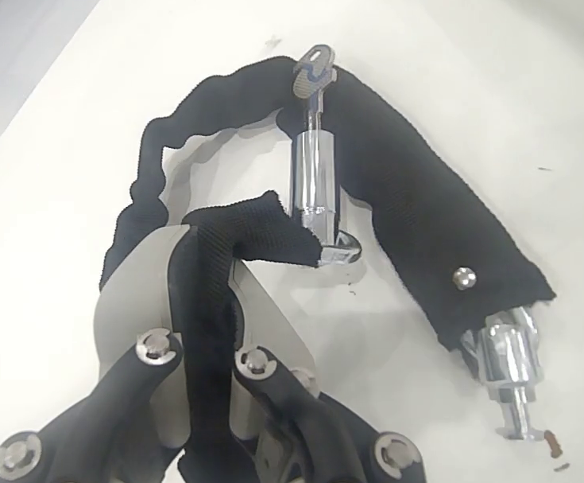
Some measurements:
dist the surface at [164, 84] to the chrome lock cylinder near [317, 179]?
149 millimetres
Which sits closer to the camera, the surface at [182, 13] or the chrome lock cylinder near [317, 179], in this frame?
The chrome lock cylinder near [317, 179]
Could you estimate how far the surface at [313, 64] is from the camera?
161 millimetres
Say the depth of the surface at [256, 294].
105 millimetres
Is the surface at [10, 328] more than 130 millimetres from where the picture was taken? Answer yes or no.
Yes
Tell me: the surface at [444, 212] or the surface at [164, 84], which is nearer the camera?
The surface at [444, 212]
